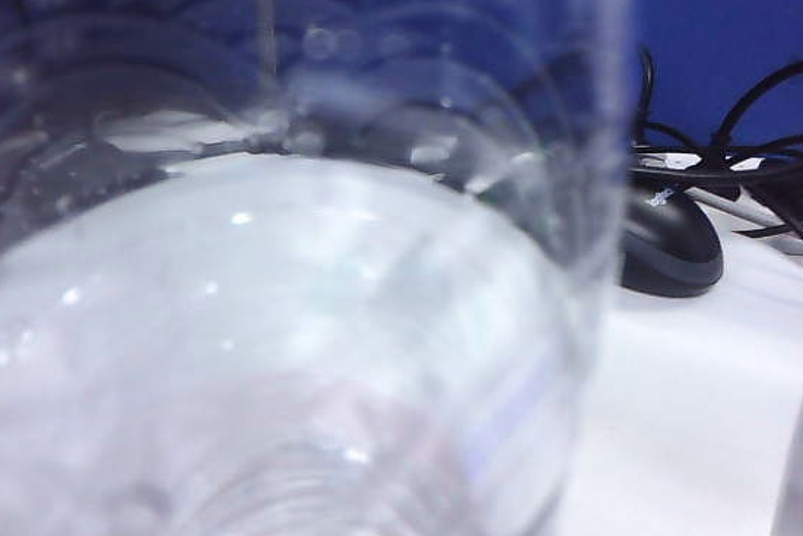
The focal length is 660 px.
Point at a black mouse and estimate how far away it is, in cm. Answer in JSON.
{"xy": [673, 259], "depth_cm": 26.4}
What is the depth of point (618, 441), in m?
0.206
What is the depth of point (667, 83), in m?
0.469
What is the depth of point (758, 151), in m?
0.362
